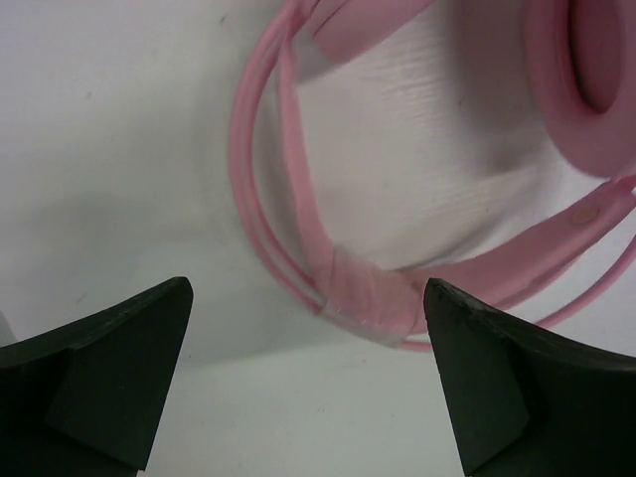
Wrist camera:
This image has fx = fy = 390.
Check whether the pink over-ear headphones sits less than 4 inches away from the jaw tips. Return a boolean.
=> False
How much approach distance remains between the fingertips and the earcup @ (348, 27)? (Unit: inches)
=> 5
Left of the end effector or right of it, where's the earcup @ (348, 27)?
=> right
